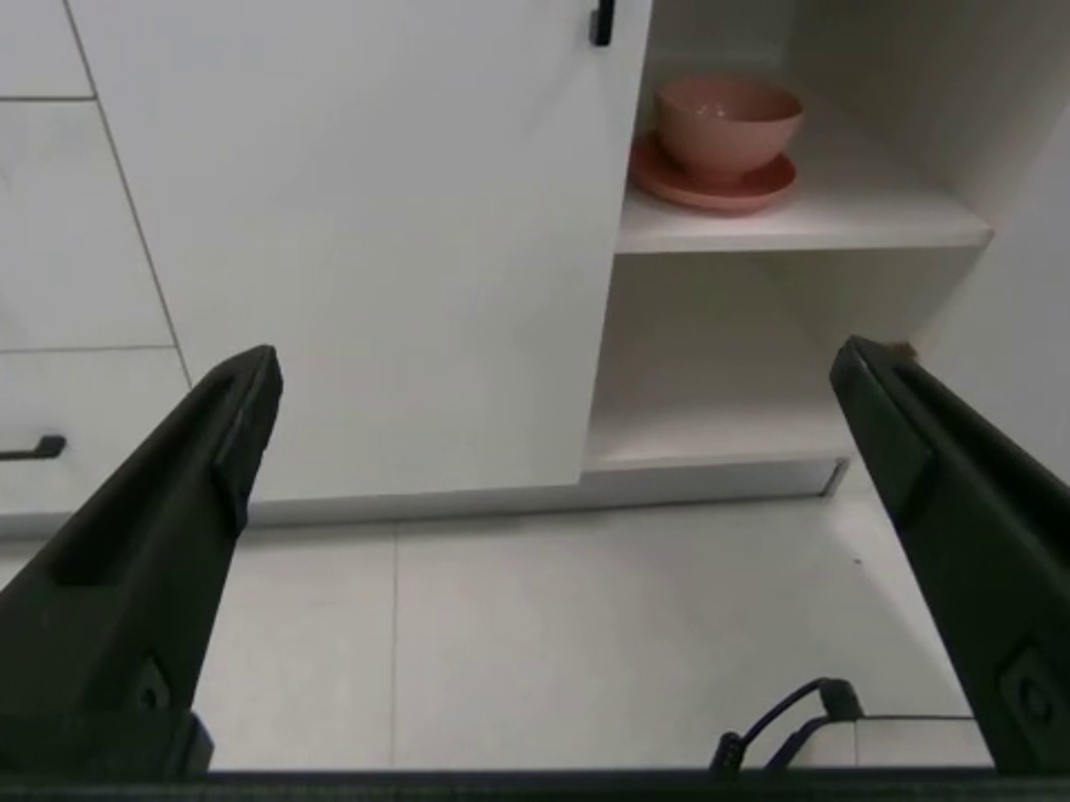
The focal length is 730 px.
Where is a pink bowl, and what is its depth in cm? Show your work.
Pixel: (723, 134)
Endpoints: (658, 130), (796, 130)
Apparent span = 796 − 658 = 138 px
Real span ≈ 12.7 cm
Depth = focal length × real span / apparent span = 730 × 12.7 / 138 = 67.2 cm
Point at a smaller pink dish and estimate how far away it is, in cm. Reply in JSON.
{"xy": [658, 177], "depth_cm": 69.3}
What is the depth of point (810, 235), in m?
0.659
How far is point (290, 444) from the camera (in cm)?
72.2
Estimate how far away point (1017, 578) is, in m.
0.082
